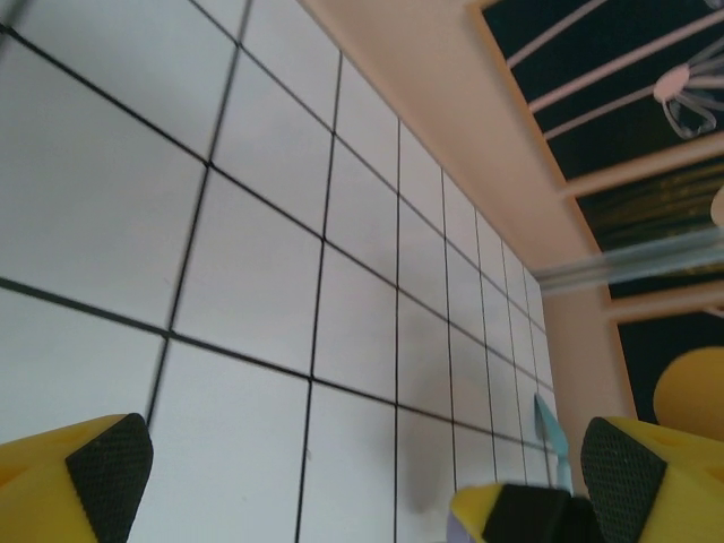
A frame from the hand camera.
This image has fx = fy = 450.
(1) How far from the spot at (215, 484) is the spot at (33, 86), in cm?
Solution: 19.2 cm.
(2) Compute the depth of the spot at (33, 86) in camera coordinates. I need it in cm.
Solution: 18.4 cm.
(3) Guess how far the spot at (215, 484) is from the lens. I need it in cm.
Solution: 21.0 cm.
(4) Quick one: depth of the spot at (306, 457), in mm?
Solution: 261 mm.
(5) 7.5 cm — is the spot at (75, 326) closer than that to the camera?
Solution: Nope.
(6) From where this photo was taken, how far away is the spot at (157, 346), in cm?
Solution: 20.3 cm.
